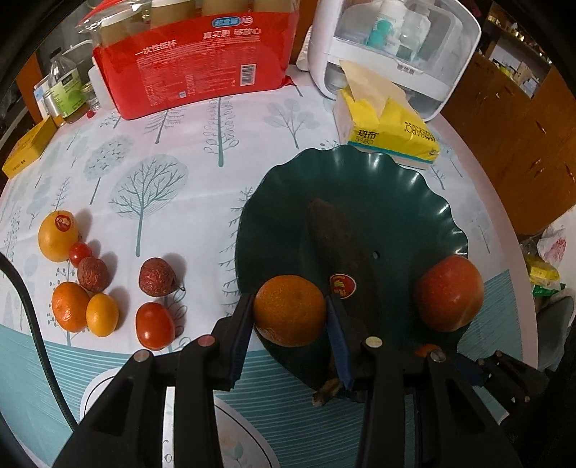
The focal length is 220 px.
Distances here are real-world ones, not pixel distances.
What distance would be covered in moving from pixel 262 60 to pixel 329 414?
42.0 cm

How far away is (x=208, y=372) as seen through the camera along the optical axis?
63mm

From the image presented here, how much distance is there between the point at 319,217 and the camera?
166mm

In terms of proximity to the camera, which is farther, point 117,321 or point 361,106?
point 361,106

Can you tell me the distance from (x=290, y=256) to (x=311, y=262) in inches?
0.71

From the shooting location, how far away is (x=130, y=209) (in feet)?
0.613

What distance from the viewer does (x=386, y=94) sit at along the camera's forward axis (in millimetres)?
203

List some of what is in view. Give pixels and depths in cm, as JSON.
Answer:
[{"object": "round table", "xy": [202, 151], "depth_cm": 22.7}]

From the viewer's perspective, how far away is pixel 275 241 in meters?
0.176

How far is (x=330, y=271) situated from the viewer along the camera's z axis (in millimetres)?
158

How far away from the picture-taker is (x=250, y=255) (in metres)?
0.160

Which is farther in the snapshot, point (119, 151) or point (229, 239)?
point (119, 151)

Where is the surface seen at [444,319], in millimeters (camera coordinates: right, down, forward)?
(127, 60, 137)

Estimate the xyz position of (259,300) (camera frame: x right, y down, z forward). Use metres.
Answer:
(-0.014, 0.028, 0.107)

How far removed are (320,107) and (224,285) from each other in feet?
0.955

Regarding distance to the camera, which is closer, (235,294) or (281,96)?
(235,294)

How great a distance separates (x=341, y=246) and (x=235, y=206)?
10.6cm

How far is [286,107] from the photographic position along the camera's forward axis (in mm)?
281
